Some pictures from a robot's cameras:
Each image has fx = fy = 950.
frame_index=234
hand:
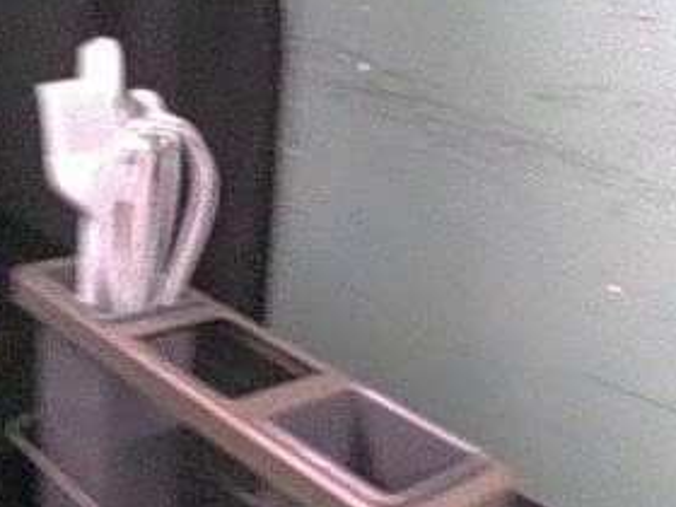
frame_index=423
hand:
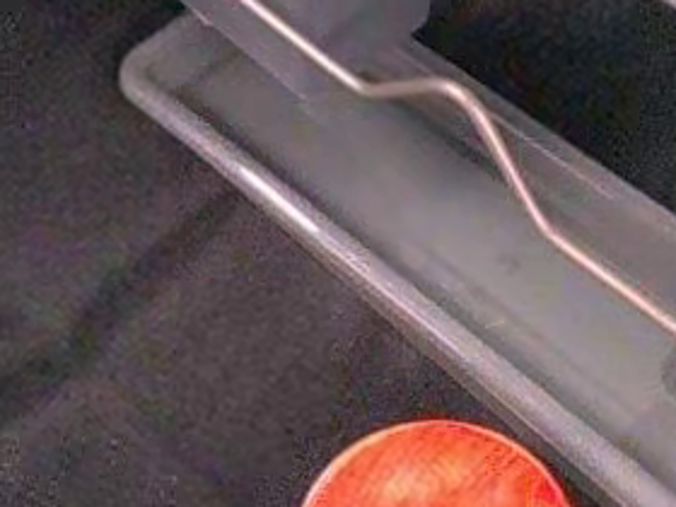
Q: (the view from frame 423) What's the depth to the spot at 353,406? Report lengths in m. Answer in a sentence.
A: Relative to the camera, the spot at 353,406 sits at a depth of 0.234 m.
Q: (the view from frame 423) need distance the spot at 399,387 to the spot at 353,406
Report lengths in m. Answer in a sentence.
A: The spot at 399,387 and the spot at 353,406 sit about 0.012 m from each other.
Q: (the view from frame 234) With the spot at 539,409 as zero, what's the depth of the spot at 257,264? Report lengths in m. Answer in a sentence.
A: The spot at 257,264 is farther from the camera than the spot at 539,409 by 0.199 m.
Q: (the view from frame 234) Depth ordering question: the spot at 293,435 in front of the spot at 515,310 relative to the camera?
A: yes
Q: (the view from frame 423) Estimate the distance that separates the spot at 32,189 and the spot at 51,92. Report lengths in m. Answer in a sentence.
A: The real-world distance between the spot at 32,189 and the spot at 51,92 is approximately 0.034 m.
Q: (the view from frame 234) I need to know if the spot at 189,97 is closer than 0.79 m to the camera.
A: no
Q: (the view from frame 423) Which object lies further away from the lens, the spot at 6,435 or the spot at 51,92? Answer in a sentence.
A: Of the spot at 6,435 and the spot at 51,92, the more remote from the camera is the spot at 51,92.
